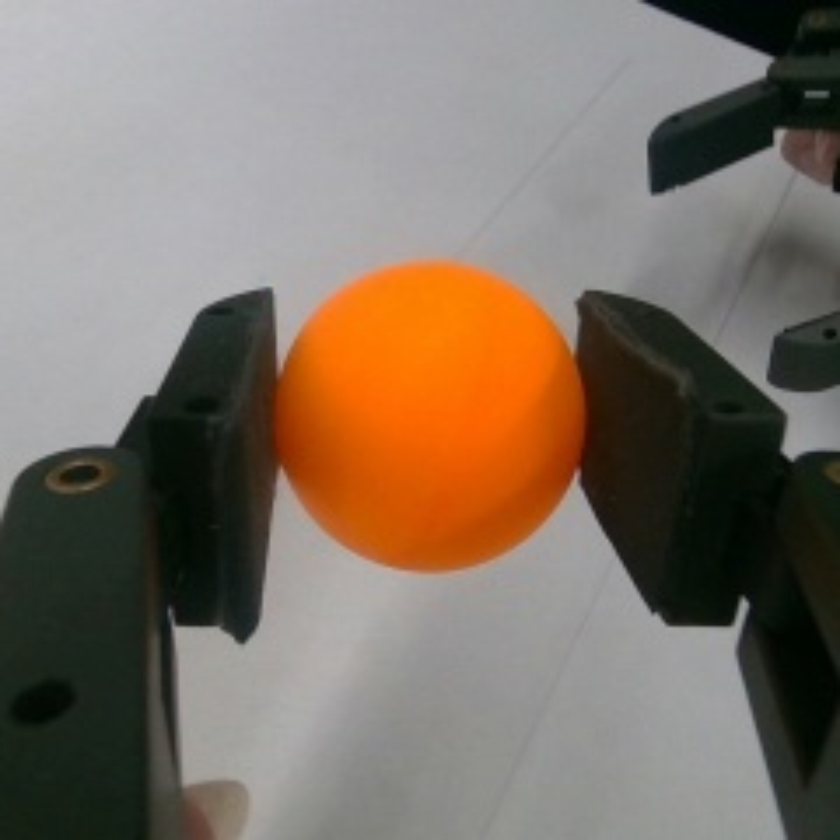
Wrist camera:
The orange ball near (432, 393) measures 4 centimetres across.
